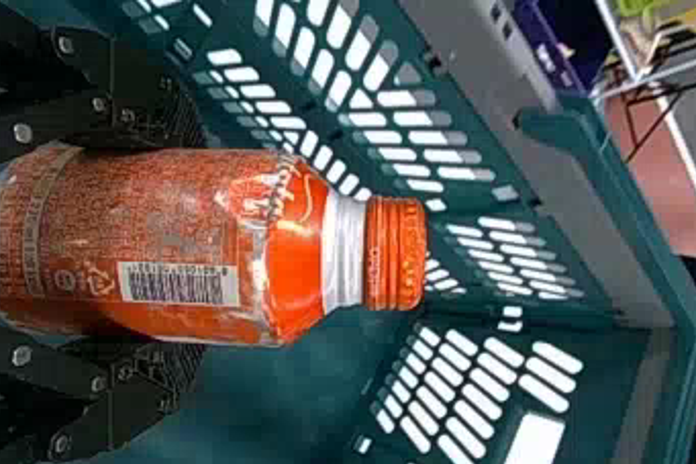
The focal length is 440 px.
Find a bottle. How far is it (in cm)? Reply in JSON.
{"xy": [184, 246], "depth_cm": 13.2}
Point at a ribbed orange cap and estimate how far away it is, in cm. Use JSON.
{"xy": [394, 227], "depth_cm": 14.5}
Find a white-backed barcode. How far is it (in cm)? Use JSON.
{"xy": [156, 281], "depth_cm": 13.3}
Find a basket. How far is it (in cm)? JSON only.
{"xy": [521, 387], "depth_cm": 30.4}
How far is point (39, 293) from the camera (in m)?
0.139
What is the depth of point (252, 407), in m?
0.346
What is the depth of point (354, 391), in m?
0.401
